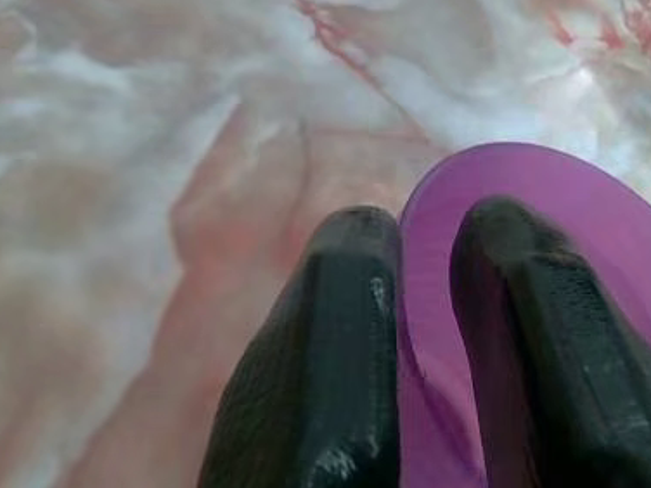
Need depth of the spot at pixel (153, 128) from the camera. Give it in mm. A rough figure will do.

230

Which of the spot at pixel (75, 130) or the spot at pixel (179, 386) is the shorter distance from the camera?

spot at pixel (179, 386)

Any idea how far the spot at pixel (179, 386) is from the spot at pixel (11, 336), in mm? A rough figure will do.

46

how far away is the spot at pixel (137, 334) from the spot at pixel (99, 170)
Give it in mm. A rough figure will do.

56

